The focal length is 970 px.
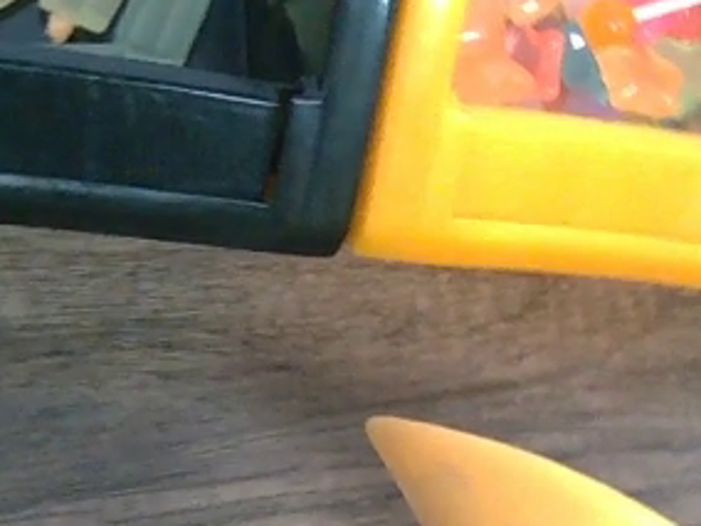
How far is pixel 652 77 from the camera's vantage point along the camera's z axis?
9.23 inches

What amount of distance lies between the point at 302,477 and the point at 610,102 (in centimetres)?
11.3

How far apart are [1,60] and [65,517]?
2.98 inches

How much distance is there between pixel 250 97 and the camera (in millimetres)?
161

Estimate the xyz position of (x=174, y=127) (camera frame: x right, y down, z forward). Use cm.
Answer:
(-2.9, -2.2, 16.0)

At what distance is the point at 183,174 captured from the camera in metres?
0.16

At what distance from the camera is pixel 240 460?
17.7 cm

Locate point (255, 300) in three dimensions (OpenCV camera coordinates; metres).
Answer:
(-0.019, 0.008, 0.195)

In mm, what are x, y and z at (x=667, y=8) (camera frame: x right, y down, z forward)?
(77, -61, 247)

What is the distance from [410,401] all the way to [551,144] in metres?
0.06

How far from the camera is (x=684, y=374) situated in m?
0.22

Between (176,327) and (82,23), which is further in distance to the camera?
(82,23)

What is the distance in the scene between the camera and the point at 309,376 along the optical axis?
190 mm

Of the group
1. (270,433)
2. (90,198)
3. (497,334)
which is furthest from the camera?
(497,334)

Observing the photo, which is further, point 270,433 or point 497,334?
point 497,334

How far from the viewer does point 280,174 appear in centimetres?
16.4

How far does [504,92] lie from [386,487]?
0.09 metres

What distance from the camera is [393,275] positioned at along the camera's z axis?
0.21m

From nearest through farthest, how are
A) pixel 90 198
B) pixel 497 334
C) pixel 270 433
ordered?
pixel 90 198
pixel 270 433
pixel 497 334

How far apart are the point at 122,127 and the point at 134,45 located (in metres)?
0.06

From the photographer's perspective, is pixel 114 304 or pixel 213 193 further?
pixel 114 304

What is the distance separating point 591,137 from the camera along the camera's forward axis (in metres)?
0.18

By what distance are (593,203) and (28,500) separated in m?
0.12
